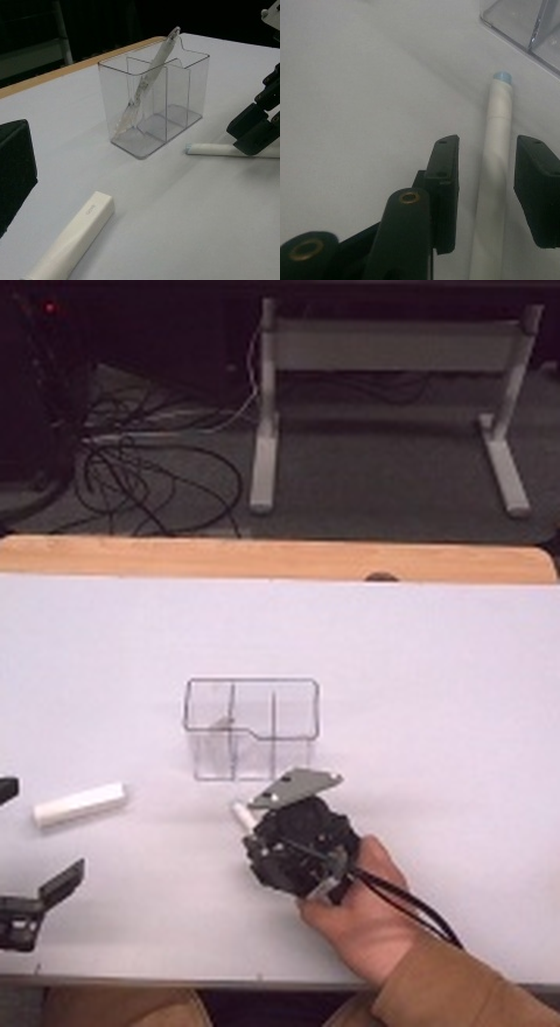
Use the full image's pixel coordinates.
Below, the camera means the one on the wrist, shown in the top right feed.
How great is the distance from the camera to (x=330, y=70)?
16.1 centimetres

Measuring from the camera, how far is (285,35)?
6.97 inches

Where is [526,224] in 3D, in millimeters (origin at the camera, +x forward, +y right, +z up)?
(107, 47, -38)

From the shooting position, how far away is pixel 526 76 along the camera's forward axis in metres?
0.138

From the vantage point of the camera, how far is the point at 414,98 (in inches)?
5.68

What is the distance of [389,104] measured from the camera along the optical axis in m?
0.145

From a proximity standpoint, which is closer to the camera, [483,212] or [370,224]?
[483,212]

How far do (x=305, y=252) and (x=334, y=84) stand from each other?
118 millimetres

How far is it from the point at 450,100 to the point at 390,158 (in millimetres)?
45

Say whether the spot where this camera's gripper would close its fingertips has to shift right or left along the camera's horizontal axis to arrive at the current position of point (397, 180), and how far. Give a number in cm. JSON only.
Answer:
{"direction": "left", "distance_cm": 3.8}

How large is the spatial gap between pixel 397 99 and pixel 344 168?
4.6 cm

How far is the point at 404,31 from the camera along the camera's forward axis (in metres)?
0.164

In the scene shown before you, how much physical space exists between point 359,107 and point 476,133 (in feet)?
0.217

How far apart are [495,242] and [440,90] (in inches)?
3.43

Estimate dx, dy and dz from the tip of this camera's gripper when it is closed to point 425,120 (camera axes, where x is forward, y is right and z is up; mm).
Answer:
(28, -24, 19)

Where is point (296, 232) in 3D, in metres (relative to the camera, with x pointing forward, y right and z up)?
(0.127, -0.056, -0.043)

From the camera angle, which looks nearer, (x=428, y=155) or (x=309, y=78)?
(x=428, y=155)

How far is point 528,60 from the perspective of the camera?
0.142 meters

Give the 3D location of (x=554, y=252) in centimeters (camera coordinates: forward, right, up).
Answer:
(10.2, 5.8, -4.9)

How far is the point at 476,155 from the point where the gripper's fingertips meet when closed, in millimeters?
16

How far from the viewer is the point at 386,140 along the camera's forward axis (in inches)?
5.40

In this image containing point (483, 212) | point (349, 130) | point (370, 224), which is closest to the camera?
point (483, 212)

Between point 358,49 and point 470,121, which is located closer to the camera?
point 470,121

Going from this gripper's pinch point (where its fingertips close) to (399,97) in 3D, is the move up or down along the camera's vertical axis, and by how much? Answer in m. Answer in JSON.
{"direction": "up", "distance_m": 0.032}

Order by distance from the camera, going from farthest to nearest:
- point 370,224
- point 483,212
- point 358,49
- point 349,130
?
1. point 358,49
2. point 349,130
3. point 370,224
4. point 483,212

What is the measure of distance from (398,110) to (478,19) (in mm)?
81

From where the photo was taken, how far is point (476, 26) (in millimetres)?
158
